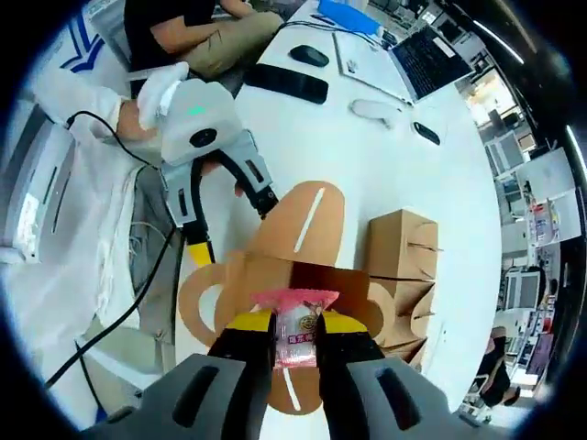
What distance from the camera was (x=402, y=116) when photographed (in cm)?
41.1

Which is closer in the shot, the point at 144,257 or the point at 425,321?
the point at 425,321

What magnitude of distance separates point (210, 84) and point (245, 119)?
0.673ft

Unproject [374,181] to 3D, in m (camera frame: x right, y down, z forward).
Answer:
(0.147, -0.074, 0.339)

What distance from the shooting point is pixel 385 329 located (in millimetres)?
151

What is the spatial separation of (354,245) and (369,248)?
27 millimetres

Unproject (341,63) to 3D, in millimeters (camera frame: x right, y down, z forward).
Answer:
(123, -430, 386)

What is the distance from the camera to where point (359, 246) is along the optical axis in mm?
308

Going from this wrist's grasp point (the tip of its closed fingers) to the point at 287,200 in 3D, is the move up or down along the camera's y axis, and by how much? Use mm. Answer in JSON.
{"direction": "up", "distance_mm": 72}

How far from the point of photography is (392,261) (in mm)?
243

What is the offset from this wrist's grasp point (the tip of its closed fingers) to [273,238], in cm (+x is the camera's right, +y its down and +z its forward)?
(-3.1, -4.0, 3.9)

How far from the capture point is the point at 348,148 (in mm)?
338

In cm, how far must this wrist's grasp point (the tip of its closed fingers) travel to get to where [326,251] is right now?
6.0

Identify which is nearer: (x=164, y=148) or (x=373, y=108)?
(x=164, y=148)

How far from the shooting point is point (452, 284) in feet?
1.19

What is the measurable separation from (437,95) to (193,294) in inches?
40.62

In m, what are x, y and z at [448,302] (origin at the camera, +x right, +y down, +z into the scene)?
(0.394, 0.209, 0.351)

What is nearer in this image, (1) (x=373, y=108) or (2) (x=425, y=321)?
(2) (x=425, y=321)

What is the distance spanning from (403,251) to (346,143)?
0.22m

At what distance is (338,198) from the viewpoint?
0.493ft

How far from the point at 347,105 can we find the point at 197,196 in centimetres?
36.4

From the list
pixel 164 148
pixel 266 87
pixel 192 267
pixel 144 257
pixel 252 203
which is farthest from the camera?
pixel 266 87

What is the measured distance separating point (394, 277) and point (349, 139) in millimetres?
262

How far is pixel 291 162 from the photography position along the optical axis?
0.30 m

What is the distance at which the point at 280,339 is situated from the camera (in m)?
0.09

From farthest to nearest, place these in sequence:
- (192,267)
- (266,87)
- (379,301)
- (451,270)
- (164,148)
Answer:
(451,270)
(266,87)
(192,267)
(379,301)
(164,148)

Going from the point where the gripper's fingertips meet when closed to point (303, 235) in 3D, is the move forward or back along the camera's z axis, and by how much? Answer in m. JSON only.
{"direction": "forward", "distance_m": 0.038}
